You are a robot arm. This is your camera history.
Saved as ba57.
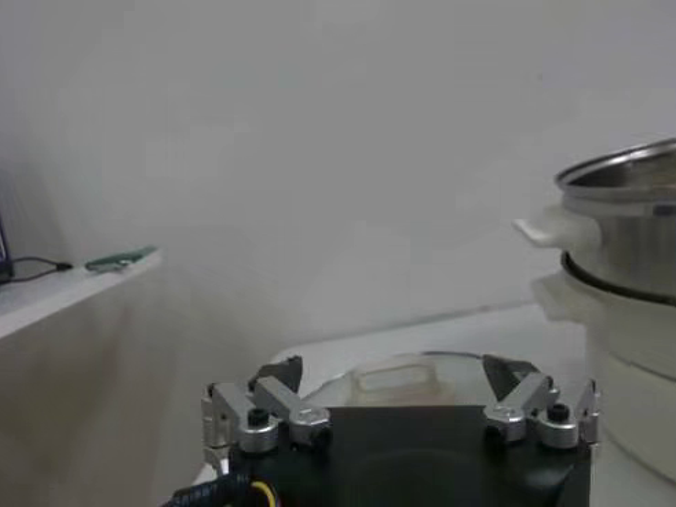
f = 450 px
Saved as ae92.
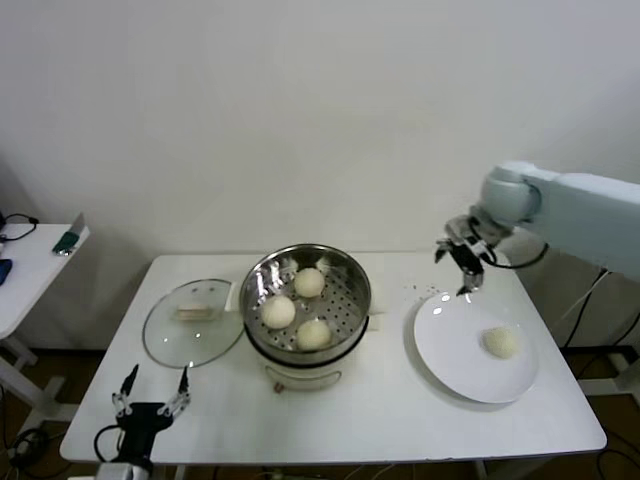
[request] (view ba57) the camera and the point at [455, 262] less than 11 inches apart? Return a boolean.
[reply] false
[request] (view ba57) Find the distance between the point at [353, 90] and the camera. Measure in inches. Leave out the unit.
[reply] 25.8
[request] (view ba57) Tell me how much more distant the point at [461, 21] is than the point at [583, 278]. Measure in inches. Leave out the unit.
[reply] 10.8
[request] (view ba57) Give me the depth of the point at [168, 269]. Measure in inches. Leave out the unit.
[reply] 30.6
